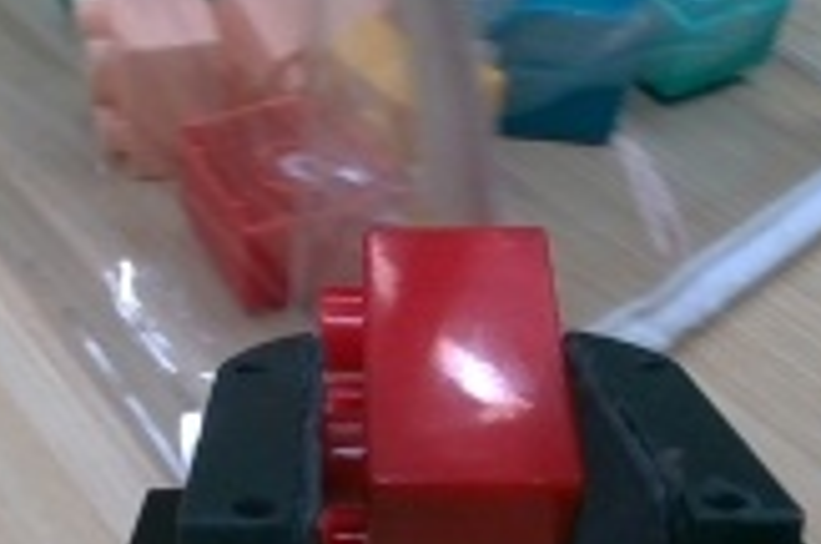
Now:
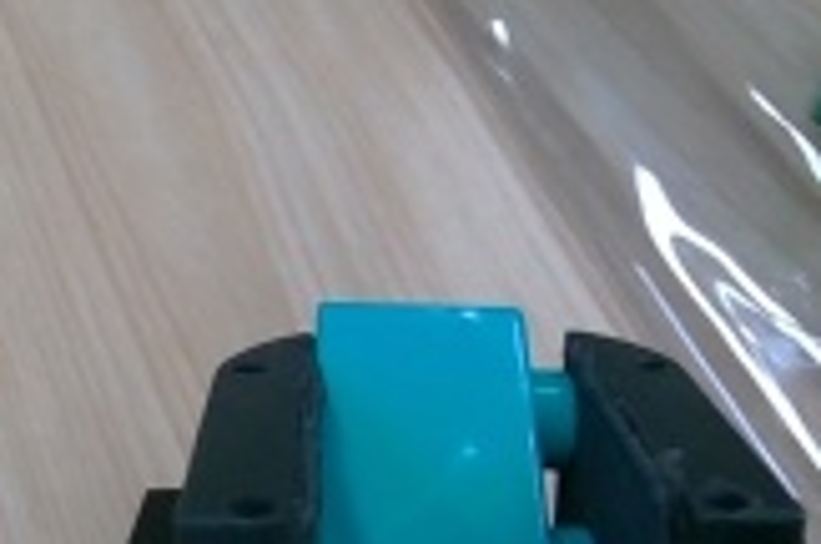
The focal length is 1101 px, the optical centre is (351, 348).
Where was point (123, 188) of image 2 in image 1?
out of view
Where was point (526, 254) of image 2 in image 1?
out of view
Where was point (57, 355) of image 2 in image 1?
out of view
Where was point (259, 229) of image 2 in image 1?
out of view
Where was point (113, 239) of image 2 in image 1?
out of view
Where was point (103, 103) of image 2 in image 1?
out of view
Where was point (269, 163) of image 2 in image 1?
out of view
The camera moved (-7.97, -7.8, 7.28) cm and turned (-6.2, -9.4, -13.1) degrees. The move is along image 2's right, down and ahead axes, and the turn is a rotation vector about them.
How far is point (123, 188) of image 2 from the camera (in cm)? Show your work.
Match in image 1: out of view, so can't triangulate
Estimated depth ≈ 16.3 cm
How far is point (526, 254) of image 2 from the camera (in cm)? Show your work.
Match in image 1: out of view, so can't triangulate
Estimated depth ≈ 16.3 cm
